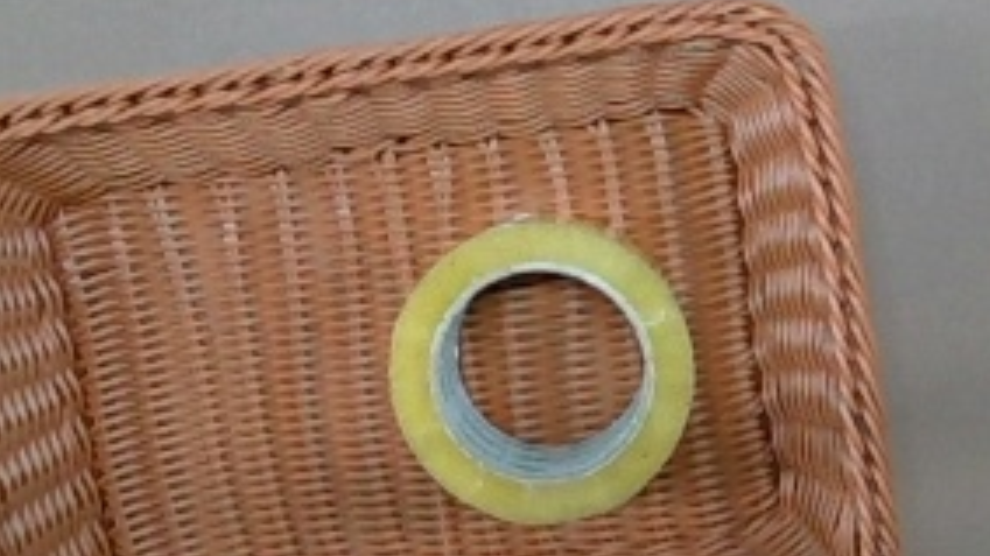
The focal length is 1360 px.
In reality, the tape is 11cm wide.
